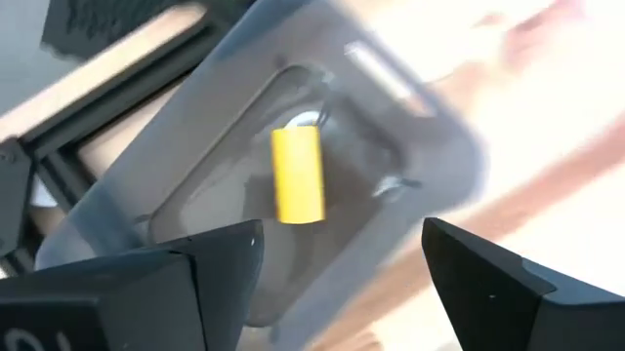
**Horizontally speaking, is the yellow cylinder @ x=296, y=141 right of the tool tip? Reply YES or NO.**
NO.

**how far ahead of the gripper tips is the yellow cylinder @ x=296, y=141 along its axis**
0.101 meters.

